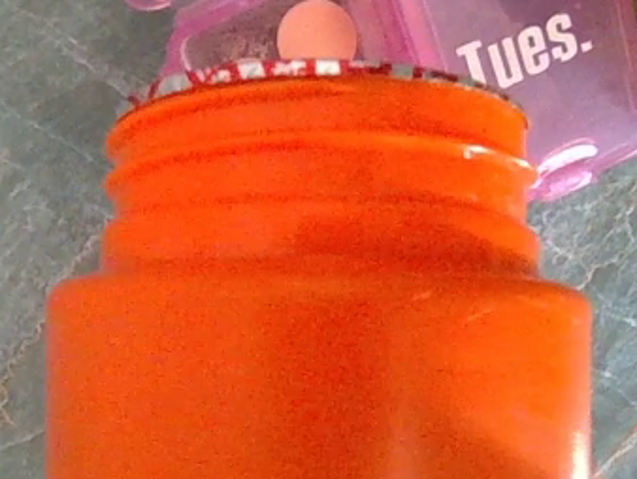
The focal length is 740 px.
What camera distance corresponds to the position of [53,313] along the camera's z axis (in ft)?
0.210

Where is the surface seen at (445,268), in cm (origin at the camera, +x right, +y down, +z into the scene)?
(1.0, 0.2, 6.0)

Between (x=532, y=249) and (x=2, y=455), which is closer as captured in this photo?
(x=532, y=249)

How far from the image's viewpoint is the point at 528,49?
0.310 feet

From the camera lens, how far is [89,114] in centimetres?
11.2

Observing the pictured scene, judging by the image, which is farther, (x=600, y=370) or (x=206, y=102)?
(x=600, y=370)

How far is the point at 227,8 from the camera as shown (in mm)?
94

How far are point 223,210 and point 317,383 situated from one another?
1.6cm

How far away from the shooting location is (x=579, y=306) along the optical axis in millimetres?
65

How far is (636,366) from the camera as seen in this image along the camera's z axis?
13.9 centimetres

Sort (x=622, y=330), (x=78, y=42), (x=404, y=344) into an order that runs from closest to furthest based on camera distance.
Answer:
(x=404, y=344), (x=78, y=42), (x=622, y=330)

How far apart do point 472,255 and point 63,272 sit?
79 mm

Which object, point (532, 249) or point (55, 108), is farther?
point (55, 108)

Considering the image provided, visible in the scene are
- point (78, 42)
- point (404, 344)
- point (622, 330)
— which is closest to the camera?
point (404, 344)

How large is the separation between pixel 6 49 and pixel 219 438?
0.258ft

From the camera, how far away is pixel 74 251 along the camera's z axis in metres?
0.119

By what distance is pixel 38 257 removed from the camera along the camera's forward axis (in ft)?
0.388

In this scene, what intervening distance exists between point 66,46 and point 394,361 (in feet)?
0.258

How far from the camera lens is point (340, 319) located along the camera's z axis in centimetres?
5.3

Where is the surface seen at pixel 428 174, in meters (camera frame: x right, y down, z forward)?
(0.009, -0.005, 0.062)

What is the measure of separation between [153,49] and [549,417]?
0.079 meters

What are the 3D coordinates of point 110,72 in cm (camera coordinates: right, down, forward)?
(-3.1, -2.4, 11.1)

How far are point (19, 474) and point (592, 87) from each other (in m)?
0.114
